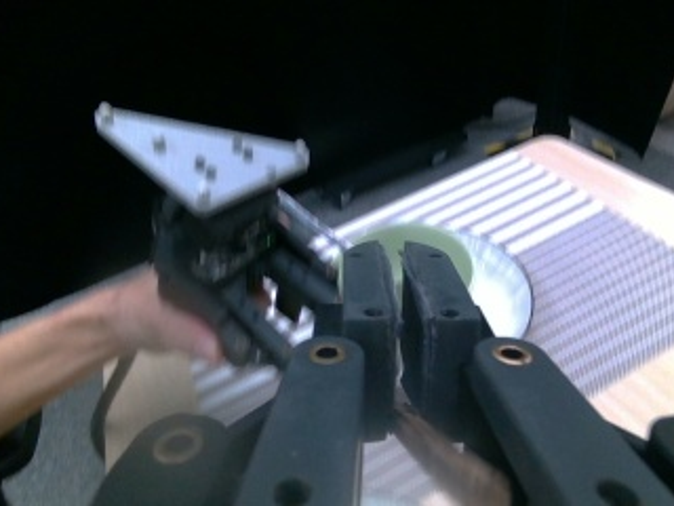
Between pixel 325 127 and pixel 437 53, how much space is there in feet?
1.402

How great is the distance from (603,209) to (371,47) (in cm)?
101.1

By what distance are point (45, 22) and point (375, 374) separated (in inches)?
45.04

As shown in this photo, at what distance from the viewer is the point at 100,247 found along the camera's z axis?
1270 millimetres

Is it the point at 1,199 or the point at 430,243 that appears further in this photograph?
the point at 1,199

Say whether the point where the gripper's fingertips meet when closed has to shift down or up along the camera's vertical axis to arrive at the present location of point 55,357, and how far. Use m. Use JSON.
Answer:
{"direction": "down", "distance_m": 0.060}

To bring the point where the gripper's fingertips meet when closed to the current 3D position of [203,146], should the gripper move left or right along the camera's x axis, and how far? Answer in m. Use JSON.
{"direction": "left", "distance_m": 0.075}

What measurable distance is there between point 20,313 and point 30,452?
1.111m

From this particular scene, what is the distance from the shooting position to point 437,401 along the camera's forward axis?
79mm

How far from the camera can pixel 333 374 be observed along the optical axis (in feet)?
0.217

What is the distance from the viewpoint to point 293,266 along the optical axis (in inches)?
10.08

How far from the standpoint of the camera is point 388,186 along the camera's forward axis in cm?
165.1

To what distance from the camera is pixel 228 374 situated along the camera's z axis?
0.420 m

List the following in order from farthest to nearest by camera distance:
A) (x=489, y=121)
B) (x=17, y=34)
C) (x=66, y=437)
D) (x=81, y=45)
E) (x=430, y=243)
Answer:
(x=489, y=121), (x=66, y=437), (x=81, y=45), (x=17, y=34), (x=430, y=243)

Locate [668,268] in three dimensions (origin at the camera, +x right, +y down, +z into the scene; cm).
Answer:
(29.7, 1.4, 39.8)

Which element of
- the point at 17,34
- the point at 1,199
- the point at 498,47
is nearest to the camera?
the point at 17,34

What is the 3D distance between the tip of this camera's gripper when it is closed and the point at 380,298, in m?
0.027

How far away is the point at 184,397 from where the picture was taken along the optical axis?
0.411m

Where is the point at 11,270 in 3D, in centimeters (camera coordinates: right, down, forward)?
(-84.2, 4.6, 119.8)

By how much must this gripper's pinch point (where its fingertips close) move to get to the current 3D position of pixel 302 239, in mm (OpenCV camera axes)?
(-32, -16, 147)

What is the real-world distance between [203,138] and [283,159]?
0.128 ft

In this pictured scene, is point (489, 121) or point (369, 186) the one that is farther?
point (489, 121)

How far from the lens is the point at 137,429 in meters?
0.397

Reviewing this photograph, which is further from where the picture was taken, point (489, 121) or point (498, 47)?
point (489, 121)

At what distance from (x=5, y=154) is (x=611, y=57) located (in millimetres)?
1571

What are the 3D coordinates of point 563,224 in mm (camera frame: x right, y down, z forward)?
(236, -30, 468)

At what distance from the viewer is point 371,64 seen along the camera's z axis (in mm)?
1336
